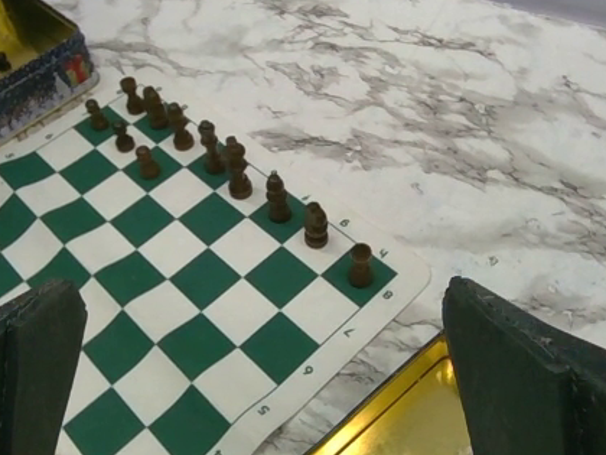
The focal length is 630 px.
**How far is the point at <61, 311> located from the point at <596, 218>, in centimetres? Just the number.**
40.6

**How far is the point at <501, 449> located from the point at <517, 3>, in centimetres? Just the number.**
58.5

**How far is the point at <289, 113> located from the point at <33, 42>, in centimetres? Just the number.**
27.8

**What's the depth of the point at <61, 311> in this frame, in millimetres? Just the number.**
134

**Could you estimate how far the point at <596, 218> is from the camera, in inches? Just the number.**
17.6

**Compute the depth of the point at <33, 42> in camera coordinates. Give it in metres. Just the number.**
0.602

